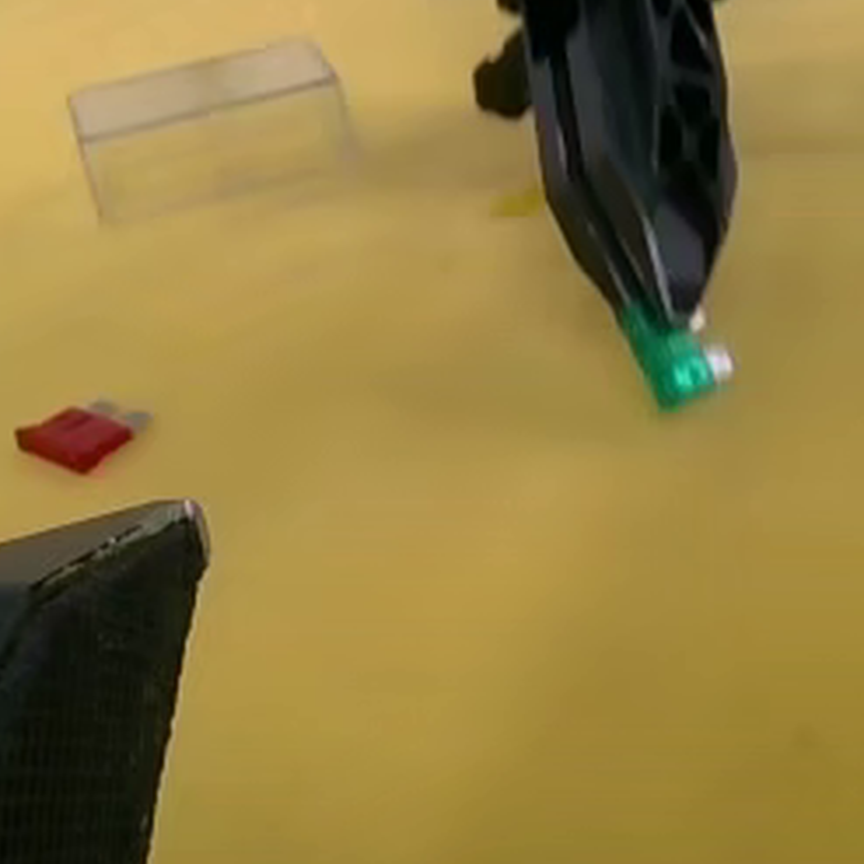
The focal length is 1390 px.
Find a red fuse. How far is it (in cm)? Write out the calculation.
Position in the image: (75, 438)
Edge pixels: (38, 456), (141, 413)
Apparent span = sqrt((141 - 38)^2 + (456 - 413)^2) = 112 px
True span ≈ 2.0 cm
Depth = focal length * true span / apparent span = 1390 * 2.0 / 112 = 24.8 cm
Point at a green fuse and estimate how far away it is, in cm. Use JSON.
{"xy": [680, 369], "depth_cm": 23.7}
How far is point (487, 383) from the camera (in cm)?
24.7
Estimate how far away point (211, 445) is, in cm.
24.7
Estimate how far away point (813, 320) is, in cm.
25.0
